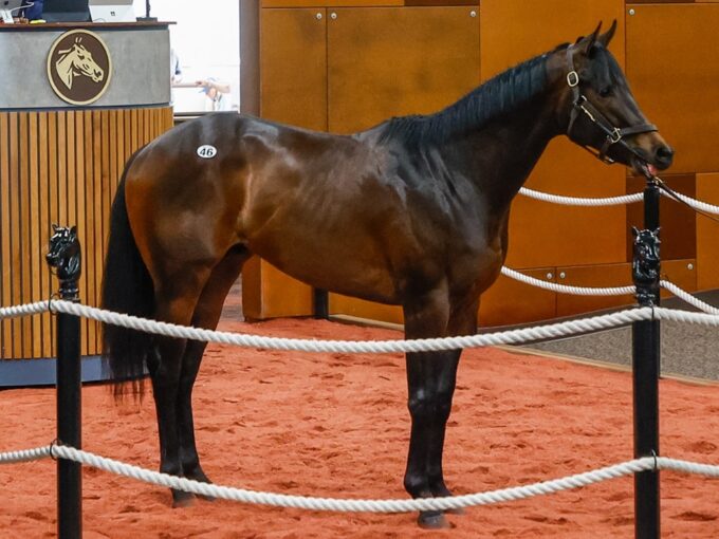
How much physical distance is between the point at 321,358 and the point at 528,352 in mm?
1274

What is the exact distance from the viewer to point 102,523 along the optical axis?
8.01 m

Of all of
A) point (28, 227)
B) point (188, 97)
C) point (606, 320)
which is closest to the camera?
point (606, 320)

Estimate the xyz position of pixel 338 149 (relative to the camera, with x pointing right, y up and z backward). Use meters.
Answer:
(-0.08, 0.46, -8.59)

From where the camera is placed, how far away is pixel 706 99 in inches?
632

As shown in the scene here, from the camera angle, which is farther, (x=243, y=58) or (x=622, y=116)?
(x=243, y=58)

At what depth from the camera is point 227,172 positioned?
8569mm

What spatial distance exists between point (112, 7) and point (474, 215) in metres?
5.51

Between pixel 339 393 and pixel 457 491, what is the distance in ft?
10.1

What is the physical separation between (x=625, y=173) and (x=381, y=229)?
7.42 m

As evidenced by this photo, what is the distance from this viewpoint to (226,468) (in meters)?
9.34

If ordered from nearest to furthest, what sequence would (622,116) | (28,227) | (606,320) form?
1. (606,320)
2. (622,116)
3. (28,227)

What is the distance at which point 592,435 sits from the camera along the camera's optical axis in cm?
1018

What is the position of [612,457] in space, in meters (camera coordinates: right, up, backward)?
(1.08, -0.80, -9.54)

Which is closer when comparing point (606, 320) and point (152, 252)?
point (606, 320)

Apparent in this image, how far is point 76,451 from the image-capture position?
6.40 m

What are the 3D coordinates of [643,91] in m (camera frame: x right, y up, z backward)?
(1.99, 1.25, -15.71)

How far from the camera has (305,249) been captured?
8.53 metres

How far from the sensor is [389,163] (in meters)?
8.46

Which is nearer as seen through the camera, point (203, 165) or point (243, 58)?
point (203, 165)

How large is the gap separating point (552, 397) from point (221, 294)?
2.97 m

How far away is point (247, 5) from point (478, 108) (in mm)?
6790

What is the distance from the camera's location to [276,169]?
8549 mm
